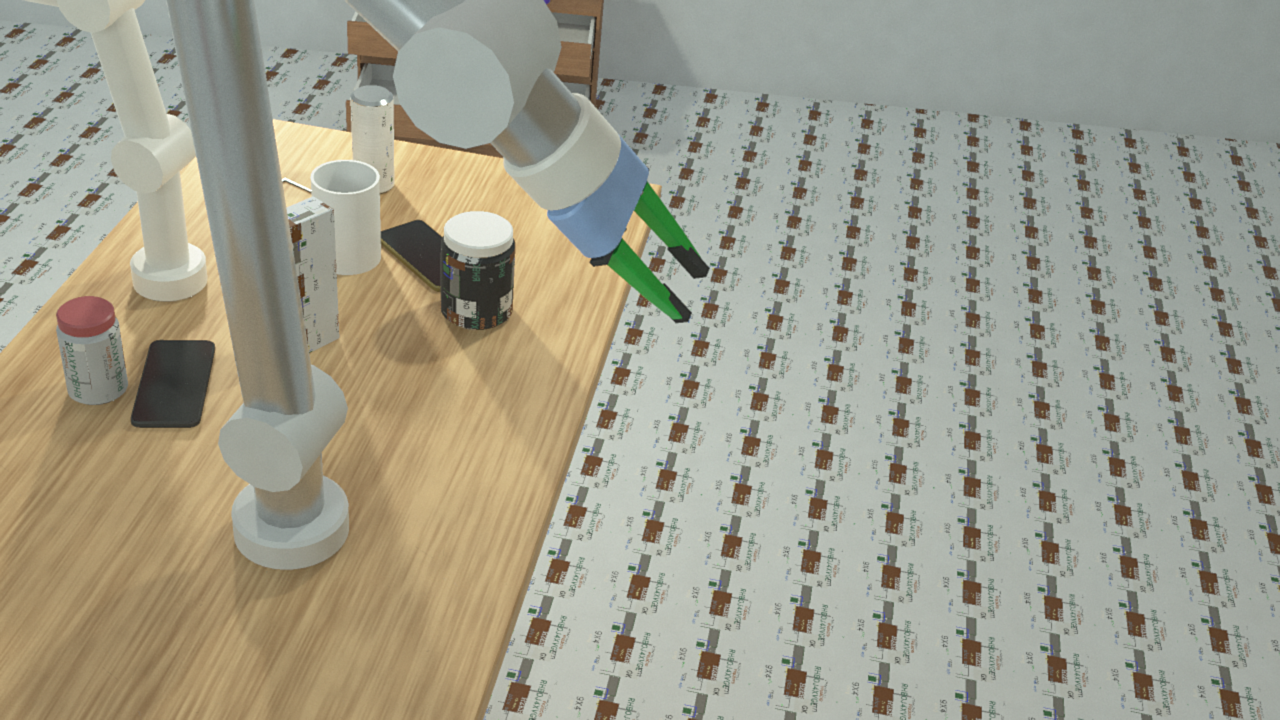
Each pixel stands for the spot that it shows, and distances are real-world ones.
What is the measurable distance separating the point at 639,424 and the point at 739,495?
0.914 feet

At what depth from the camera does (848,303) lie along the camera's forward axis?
3.470m

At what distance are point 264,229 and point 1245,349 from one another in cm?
284.9

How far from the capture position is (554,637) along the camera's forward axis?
8.414ft

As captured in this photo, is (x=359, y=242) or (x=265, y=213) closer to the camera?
(x=265, y=213)

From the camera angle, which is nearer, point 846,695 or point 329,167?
point 329,167

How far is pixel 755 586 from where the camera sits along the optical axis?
270.6 centimetres

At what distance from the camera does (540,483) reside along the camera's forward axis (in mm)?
1506

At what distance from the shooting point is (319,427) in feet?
4.335

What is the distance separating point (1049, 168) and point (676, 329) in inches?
54.23

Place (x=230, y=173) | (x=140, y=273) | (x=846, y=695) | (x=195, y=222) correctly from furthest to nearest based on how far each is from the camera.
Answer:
(x=846, y=695) → (x=195, y=222) → (x=140, y=273) → (x=230, y=173)

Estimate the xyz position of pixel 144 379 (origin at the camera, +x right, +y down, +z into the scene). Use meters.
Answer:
(-0.526, 0.021, 1.570)

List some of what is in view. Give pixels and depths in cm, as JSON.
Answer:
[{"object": "phone", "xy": [416, 250], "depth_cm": 181.2}, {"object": "mug", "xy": [351, 212], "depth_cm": 172.1}]

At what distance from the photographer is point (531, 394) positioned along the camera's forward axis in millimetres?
1620

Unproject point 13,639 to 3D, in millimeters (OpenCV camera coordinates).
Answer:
(-545, 243, 1286)

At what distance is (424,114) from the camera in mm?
954

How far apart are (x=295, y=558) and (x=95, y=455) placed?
268 mm

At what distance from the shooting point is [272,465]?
1.308m
